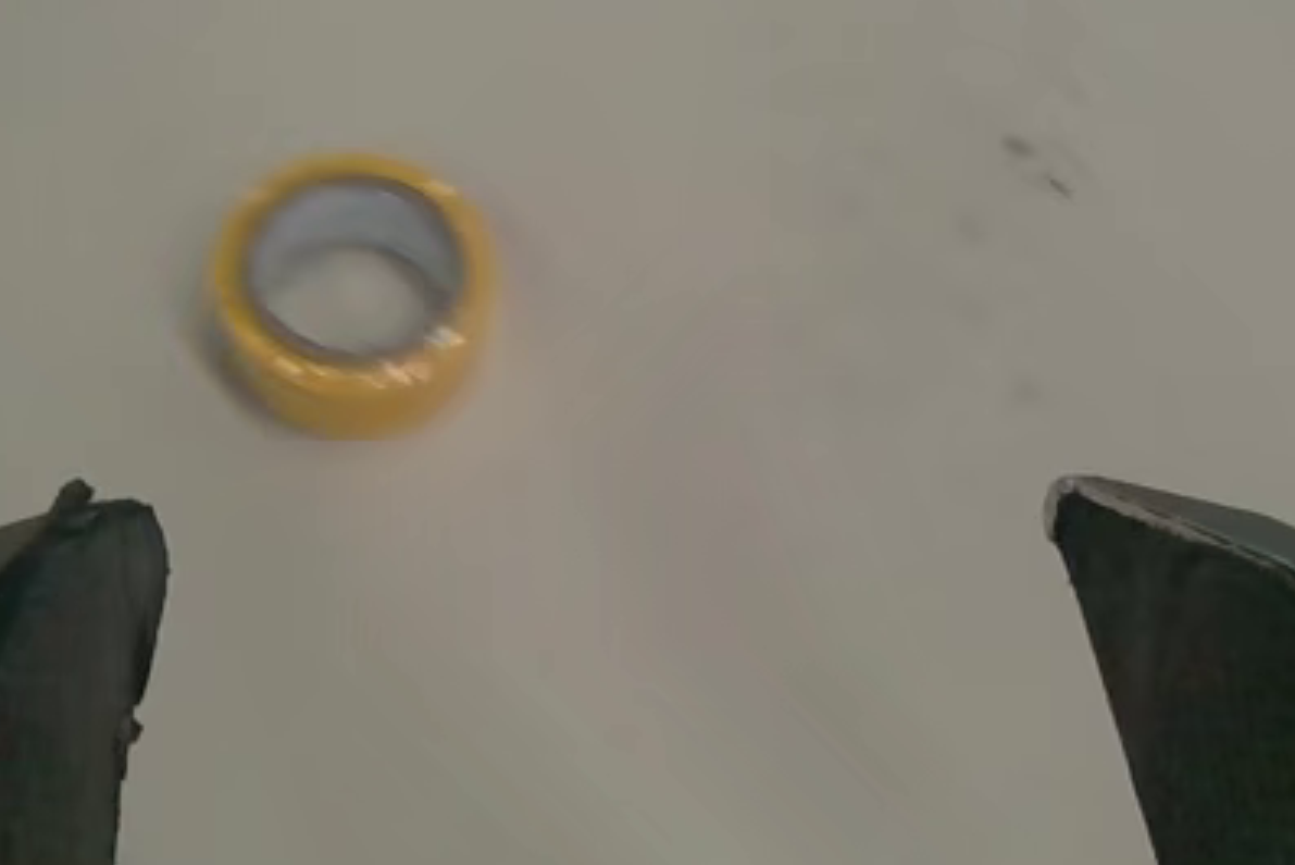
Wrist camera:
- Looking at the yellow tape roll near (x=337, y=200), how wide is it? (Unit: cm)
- 4.5 centimetres or so.
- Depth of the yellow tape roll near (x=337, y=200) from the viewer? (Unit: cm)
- Approximately 22.5 centimetres.
